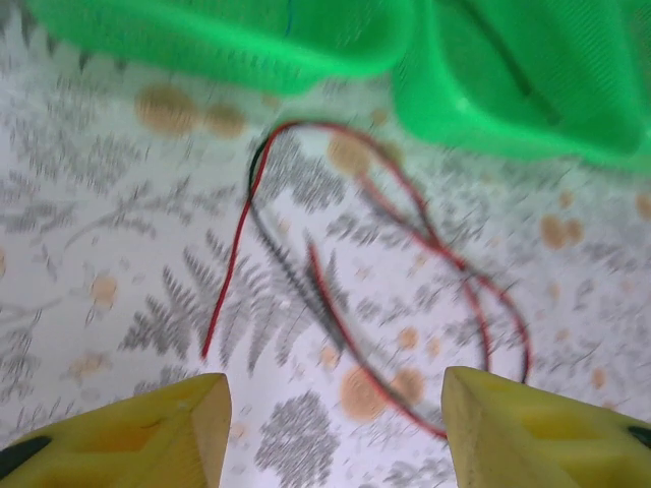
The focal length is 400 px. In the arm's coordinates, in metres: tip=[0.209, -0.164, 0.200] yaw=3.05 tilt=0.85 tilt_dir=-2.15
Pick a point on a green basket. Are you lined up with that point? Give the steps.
Green basket: pixel (277, 46)
Spot straight below the gripper: (199, 371)
Error right in the image ≈ 0.010 m
Error up in the image ≈ 0.169 m
Image right, in the arm's axes = (cos(yaw), sin(yaw)) = (cos(3.05), sin(3.05)) = (-0.996, 0.091)
Image up, in the arm's axes = (-sin(yaw), cos(yaw)) = (-0.091, -0.996)
Move = error right × image right + error up × image up = 0.010 × (-0.996, 0.091) + 0.169 × (-0.091, -0.996) = (-0.025, -0.167) m
Goal = tip + move = (0.209, -0.164) + (-0.025, -0.167) = (0.184, -0.331) m
Length of the move = √((-0.025)² + (-0.167)²) = 0.169 m
Lined up (within 0.02 m)? 0.169 ≥ 0.02, so no
